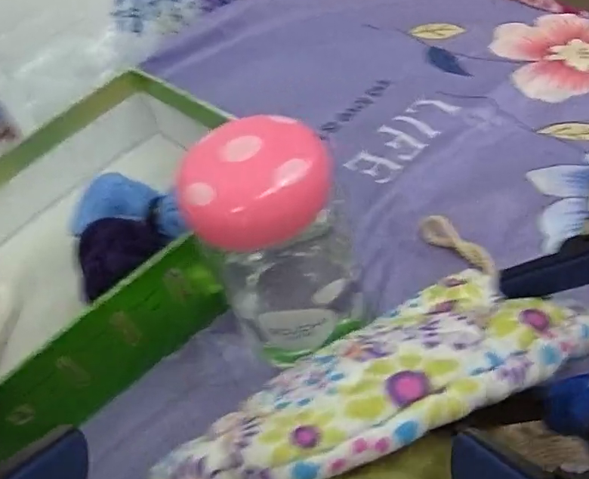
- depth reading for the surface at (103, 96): 16.8 inches
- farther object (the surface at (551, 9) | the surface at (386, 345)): The surface at (551, 9)
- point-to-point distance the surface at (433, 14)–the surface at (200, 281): 15.5 inches
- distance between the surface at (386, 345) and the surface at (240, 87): 14.6 inches
